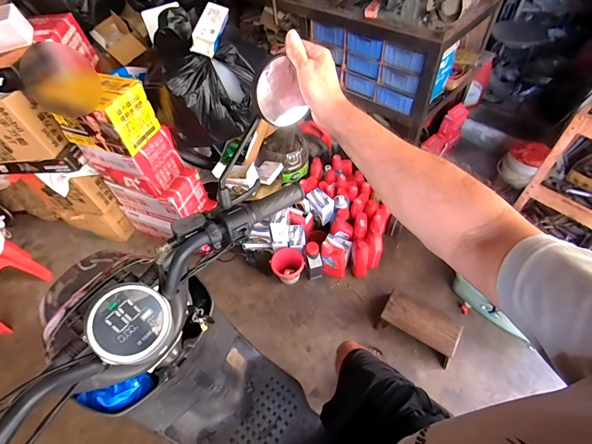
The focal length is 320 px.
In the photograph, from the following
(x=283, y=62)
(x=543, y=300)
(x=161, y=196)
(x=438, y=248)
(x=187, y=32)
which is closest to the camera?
(x=543, y=300)

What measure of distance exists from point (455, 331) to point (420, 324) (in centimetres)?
14.3

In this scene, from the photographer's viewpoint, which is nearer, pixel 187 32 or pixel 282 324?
pixel 187 32

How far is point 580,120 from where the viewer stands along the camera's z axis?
1.134 meters

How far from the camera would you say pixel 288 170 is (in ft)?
5.856

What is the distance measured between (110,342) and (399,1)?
1602 mm

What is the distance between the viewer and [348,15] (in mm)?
1574

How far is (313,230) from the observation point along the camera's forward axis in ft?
5.787

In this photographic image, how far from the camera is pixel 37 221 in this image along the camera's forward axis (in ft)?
6.490

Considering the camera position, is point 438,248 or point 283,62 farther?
point 283,62

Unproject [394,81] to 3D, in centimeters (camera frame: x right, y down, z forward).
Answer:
(50.4, -72.1, 166.1)

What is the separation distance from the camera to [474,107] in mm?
2445

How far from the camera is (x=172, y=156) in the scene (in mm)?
1464

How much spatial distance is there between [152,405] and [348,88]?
1790 mm

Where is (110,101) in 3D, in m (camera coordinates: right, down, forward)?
(-0.639, -0.418, 1.116)

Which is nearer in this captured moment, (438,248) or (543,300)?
(543,300)

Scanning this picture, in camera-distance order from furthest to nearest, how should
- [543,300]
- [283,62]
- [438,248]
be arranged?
1. [283,62]
2. [438,248]
3. [543,300]

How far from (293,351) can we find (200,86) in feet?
3.757

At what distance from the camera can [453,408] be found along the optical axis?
1.344 meters

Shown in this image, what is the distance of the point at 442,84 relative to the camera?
1835 mm

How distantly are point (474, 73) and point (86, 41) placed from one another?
221.6cm

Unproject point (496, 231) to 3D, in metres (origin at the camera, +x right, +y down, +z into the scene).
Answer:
(0.203, 0.010, 0.327)

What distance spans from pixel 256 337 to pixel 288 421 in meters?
0.432
